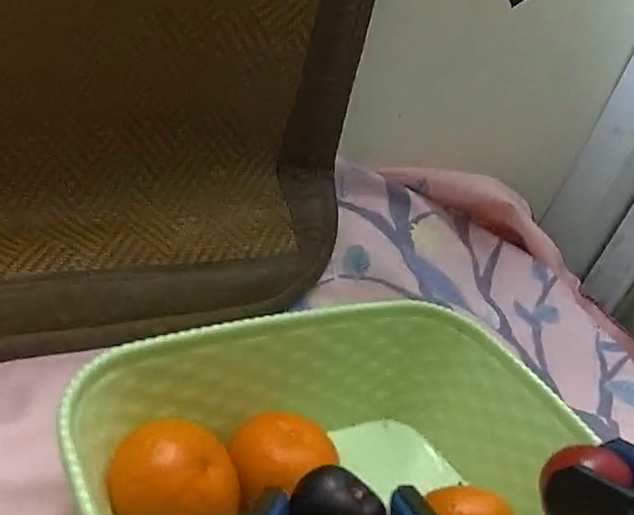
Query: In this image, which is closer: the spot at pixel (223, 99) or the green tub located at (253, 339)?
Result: the green tub located at (253, 339)
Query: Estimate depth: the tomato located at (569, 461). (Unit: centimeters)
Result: 16.1 centimeters
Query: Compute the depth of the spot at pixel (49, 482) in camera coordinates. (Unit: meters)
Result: 0.177 meters
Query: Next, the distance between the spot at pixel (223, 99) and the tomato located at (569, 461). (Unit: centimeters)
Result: 22.2 centimeters
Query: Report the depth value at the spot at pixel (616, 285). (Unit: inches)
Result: 19.9 inches
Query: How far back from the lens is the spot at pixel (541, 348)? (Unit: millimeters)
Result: 349 millimeters
